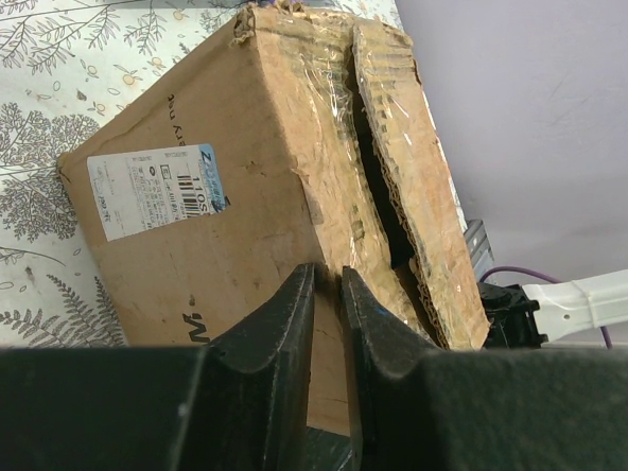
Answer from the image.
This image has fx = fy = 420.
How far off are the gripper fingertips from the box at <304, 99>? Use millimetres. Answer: 62
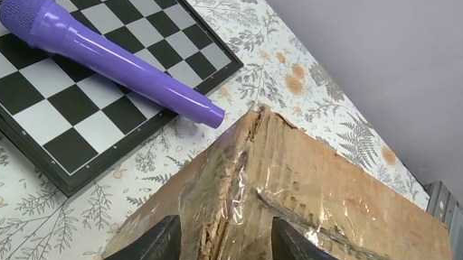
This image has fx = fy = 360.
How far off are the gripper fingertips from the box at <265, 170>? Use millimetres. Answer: 34
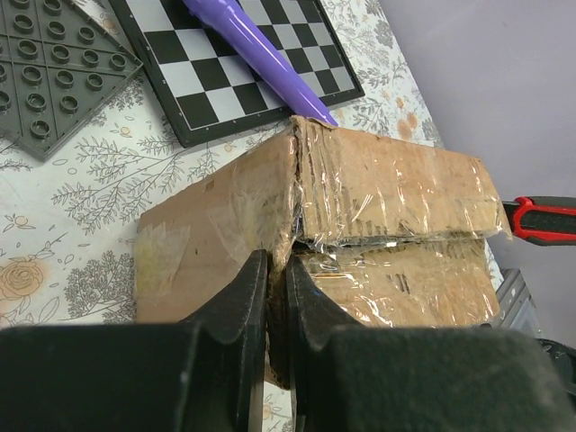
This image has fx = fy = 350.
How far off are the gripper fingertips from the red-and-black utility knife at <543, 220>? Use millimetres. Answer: 191
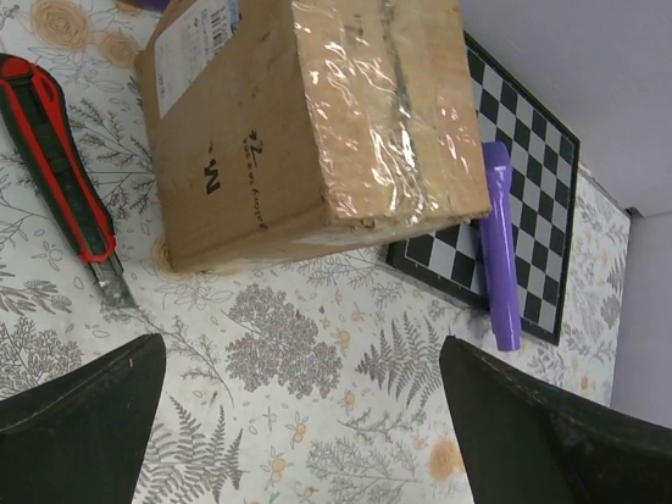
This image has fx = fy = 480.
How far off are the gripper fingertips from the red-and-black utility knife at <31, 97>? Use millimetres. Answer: 281
